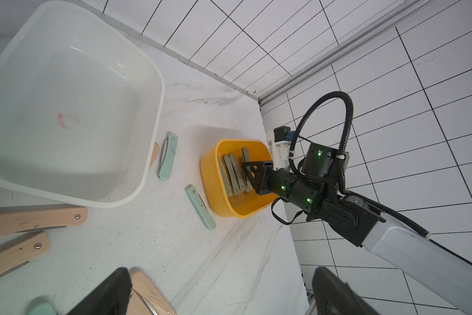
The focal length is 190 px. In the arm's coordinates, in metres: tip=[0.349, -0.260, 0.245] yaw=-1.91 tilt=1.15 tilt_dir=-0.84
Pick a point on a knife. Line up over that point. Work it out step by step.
Knife: at (63, 218)
Going straight down, the gripper lands at: (85, 271)
Offset right in the picture ≈ -0.040 m
Offset up in the picture ≈ 0.054 m
Picture right, in the arm's axes = (cos(yaw), sin(yaw)) = (cos(-1.91), sin(-1.91)) = (-0.333, -0.943)
Picture up, in the arm's axes = (-sin(yaw), cos(yaw)) = (0.943, -0.333)
Move = offset right × picture right + offset up × picture up = -0.040 × (-0.333, -0.943) + 0.054 × (0.943, -0.333) = (0.064, 0.020) m
Goal = tip + move = (0.349, -0.260) + (0.064, 0.020) = (0.413, -0.240) m
Distance to move = √(0.064² + 0.020²) = 0.067 m
Lined up before the move (within 0.02 m)? 0.067 ≥ 0.02, so no
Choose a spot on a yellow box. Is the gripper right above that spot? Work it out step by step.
Yellow box: at (229, 206)
Going straight down, the gripper lands at: (85, 271)
Offset right in the picture ≈ 0.200 m
Offset up in the picture ≈ 0.103 m
Picture right, in the arm's axes = (cos(yaw), sin(yaw)) = (cos(-1.91), sin(-1.91)) = (-0.333, -0.943)
Picture up, in the arm's axes = (-sin(yaw), cos(yaw)) = (0.943, -0.333)
Move = offset right × picture right + offset up × picture up = 0.200 × (-0.333, -0.943) + 0.103 × (0.943, -0.333) = (0.031, -0.223) m
Goal = tip + move = (0.349, -0.260) + (0.031, -0.223) = (0.380, -0.483) m
Distance to move = √(0.031² + (-0.223)²) = 0.225 m
Lined up (within 0.02 m)? 0.225 ≥ 0.02, so no
